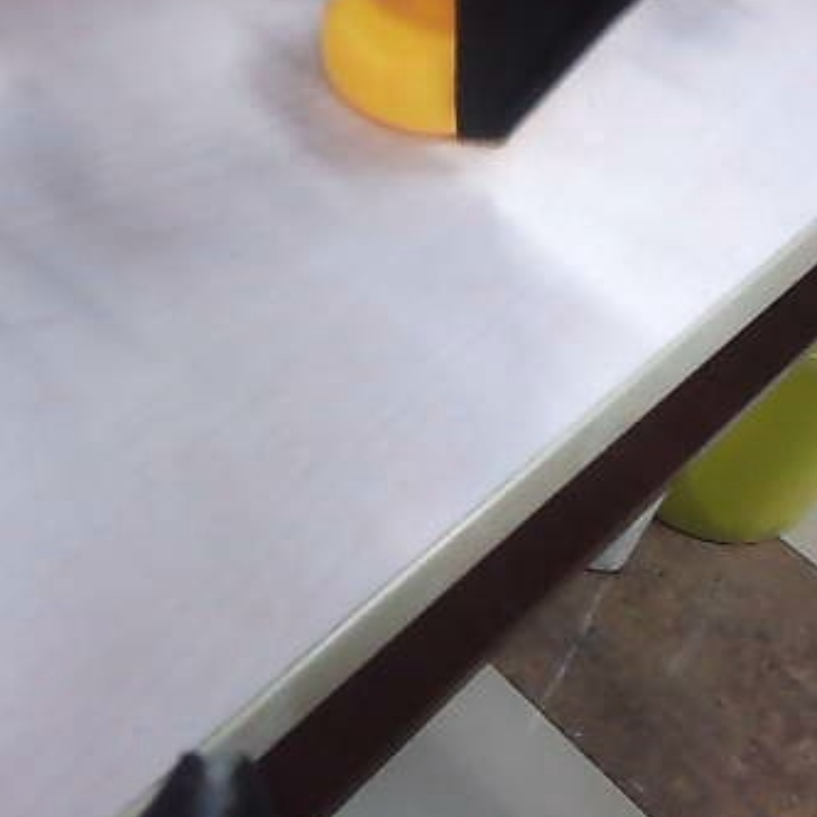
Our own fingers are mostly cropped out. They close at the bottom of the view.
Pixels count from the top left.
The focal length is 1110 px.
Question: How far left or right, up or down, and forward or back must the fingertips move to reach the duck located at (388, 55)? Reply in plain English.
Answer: I can touch the duck located at (388, 55) with my fingertips by moving 20 millimeters right, 17 millimeters up and 179 millimeters forward.

